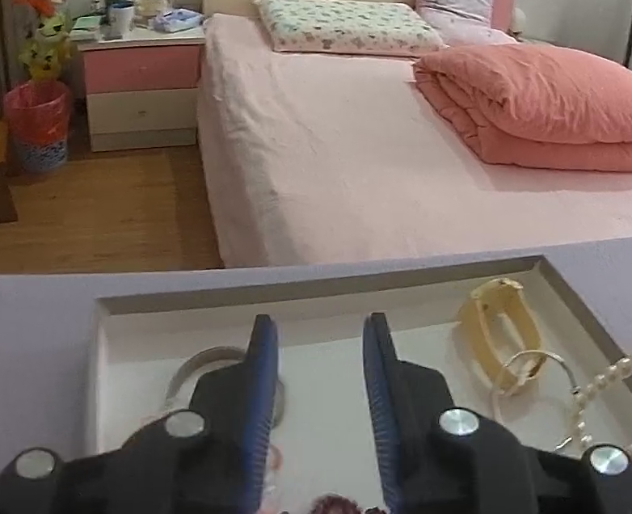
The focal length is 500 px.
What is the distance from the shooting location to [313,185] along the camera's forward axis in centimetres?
101.7

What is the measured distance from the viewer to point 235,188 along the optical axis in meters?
1.155

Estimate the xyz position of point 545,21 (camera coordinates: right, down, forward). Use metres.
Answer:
(1.286, -1.282, 2.319)

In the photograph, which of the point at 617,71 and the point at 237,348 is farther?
the point at 617,71

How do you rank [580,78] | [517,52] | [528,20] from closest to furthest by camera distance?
[580,78] < [517,52] < [528,20]

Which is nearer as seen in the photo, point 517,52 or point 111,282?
point 111,282

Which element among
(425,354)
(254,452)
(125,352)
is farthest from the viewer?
(425,354)

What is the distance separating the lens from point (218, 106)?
4.506 feet

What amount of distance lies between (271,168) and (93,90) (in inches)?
40.05

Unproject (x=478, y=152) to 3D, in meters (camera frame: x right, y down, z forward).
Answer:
(0.422, -0.267, 1.224)

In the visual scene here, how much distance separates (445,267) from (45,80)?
1856 mm

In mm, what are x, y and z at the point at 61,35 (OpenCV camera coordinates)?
(-961, -807, 1548)

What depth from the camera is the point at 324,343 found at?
0.315 m

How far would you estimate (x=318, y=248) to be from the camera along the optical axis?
86.9cm

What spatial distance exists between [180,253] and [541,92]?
1.100 metres

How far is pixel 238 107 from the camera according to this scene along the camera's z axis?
4.174 ft

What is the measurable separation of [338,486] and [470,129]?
1199 mm

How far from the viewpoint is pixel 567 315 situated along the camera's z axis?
33.9 centimetres

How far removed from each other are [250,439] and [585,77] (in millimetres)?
1426

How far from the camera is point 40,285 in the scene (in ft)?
1.034

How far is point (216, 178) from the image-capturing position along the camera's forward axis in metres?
1.378

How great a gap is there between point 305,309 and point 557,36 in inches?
110.47

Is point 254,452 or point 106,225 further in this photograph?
point 106,225
